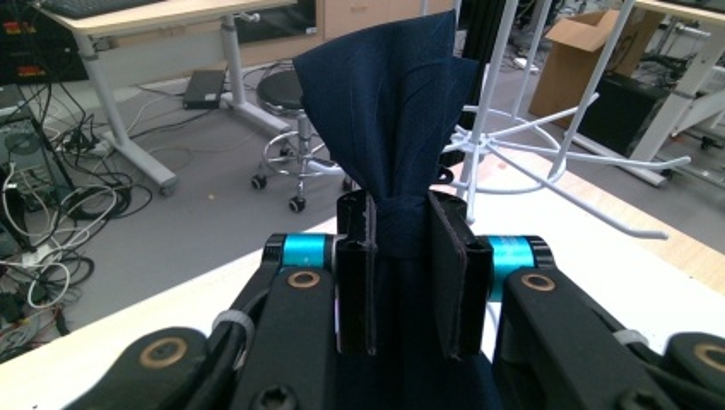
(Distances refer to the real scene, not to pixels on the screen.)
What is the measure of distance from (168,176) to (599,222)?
1.409 meters

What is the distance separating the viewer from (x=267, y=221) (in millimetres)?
1375

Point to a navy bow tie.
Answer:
(389,111)

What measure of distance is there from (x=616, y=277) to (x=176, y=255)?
1.216m

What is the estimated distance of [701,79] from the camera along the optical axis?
4.847 feet

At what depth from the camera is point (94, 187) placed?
138.0 centimetres

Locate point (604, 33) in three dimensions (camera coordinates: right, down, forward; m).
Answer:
(1.132, -0.805, 1.727)

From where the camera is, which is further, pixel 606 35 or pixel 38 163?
pixel 606 35

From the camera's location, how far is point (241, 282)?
15.76 inches

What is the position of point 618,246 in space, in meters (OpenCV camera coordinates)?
(0.315, 0.052, 0.456)

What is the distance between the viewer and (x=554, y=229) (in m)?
0.471

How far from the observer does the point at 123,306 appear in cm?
107.3

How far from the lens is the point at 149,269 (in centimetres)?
118.1

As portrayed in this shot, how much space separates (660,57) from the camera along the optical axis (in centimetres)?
291.0

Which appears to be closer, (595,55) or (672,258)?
(672,258)

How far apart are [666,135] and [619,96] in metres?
0.273

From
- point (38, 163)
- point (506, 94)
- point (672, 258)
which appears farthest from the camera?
point (506, 94)

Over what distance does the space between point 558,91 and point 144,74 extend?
205.4 centimetres
